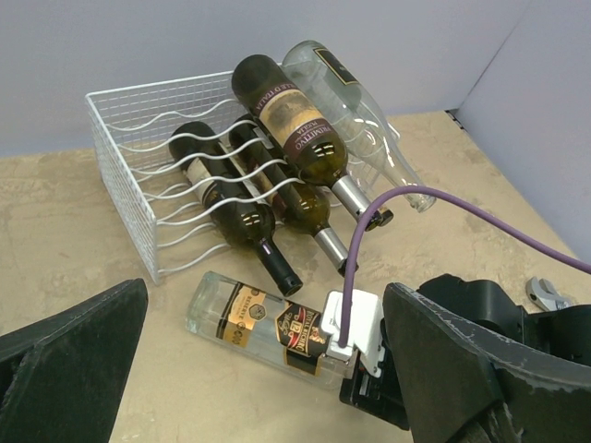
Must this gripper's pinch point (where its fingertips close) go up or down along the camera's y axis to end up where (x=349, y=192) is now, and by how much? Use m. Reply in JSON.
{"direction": "up", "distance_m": 0.060}

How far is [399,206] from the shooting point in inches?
27.77

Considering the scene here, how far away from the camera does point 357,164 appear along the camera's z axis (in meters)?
0.599

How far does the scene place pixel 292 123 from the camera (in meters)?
0.500

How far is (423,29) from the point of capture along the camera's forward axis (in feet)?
2.391

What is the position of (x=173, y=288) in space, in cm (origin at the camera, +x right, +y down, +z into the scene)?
(-15.7, 8.6, 50.6)

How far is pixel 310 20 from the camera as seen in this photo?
616 mm

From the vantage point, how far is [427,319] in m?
0.107

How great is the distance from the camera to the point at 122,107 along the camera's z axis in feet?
1.638

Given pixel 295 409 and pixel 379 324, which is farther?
pixel 295 409

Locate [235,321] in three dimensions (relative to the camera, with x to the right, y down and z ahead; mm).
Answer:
(-66, 109, 430)

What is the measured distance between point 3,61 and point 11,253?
236mm

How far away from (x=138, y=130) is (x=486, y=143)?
0.767m

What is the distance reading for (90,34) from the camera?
1.621ft

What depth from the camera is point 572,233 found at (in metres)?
0.796

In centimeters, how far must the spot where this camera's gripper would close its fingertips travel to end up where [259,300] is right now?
30.3

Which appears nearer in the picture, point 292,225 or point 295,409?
point 295,409

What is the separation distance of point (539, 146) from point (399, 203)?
1.176ft

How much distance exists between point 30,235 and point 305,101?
39.4 cm

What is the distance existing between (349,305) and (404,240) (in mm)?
356

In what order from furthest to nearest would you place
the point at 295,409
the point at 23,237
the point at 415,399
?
1. the point at 23,237
2. the point at 295,409
3. the point at 415,399

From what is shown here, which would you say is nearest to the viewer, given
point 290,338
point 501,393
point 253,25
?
point 501,393

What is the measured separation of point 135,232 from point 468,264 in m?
0.518

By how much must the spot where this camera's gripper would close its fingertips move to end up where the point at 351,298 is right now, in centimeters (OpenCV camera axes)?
(5.9, 4.0, 19.0)

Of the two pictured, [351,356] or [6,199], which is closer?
[351,356]

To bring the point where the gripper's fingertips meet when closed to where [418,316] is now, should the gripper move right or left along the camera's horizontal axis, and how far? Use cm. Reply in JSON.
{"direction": "right", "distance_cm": 4.6}

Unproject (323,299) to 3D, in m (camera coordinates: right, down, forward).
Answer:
(0.039, 0.108, 0.554)
